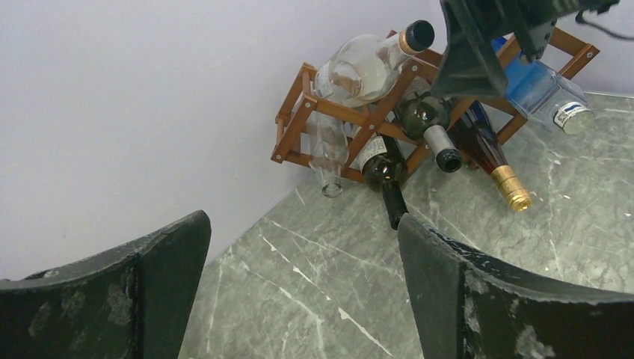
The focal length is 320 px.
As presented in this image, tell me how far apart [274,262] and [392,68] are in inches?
14.72

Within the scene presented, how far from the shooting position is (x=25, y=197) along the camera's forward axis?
438 mm

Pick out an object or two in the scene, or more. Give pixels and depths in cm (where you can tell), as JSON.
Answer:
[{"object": "black-necked wine bottle", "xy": [383, 168], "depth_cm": 50.2}, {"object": "slender clear bottle", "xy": [327, 149]}, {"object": "gold-foiled wine bottle", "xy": [490, 153], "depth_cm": 46.7}]

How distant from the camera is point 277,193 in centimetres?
68.3

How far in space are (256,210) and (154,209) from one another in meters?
0.193

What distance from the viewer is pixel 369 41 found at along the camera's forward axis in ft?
1.517

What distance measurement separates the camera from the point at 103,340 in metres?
0.075

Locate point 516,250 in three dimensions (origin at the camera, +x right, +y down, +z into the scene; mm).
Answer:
(273, 94, 436)

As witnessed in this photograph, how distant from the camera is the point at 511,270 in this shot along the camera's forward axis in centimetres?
8.3

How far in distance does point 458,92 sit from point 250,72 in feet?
1.239

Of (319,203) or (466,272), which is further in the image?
(319,203)

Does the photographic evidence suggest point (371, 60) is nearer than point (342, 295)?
Yes

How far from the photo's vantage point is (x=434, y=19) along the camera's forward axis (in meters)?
0.791

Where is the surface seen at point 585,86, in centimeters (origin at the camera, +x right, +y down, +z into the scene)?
(53.5, -18.9, 63.4)

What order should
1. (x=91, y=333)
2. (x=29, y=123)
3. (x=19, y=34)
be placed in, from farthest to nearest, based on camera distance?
(x=29, y=123)
(x=19, y=34)
(x=91, y=333)

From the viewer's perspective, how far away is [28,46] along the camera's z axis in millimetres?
392

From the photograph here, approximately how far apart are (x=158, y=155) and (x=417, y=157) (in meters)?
0.423

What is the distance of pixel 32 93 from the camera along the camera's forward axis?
0.407 metres
